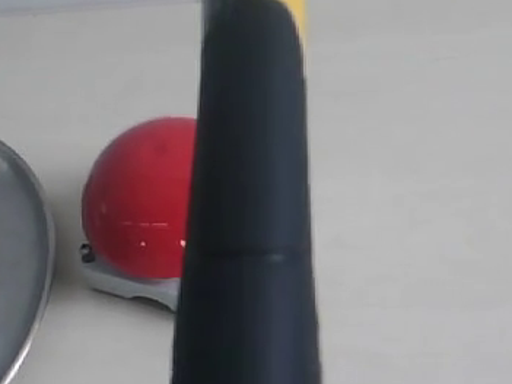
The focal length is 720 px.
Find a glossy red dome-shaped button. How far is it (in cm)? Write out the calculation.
Location: (134, 196)
Edge pixels: (128, 275), (142, 122)
Span in the image = √((142 − 128)² + (275 − 122)²) = 154 px
True span ≈ 7.2 cm
Distance = focal length × true span ÷ span in the image = 720 × 7.2 ÷ 154 = 33.7 cm
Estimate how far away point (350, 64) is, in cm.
44.0
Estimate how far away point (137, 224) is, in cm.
32.6
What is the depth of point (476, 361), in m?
0.327
